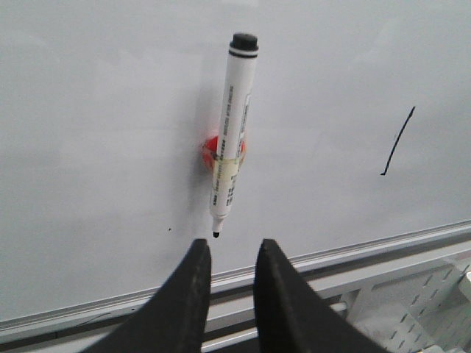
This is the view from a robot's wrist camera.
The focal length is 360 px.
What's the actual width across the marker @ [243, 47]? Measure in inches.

0.6 inches

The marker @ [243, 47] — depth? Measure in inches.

7.0 inches

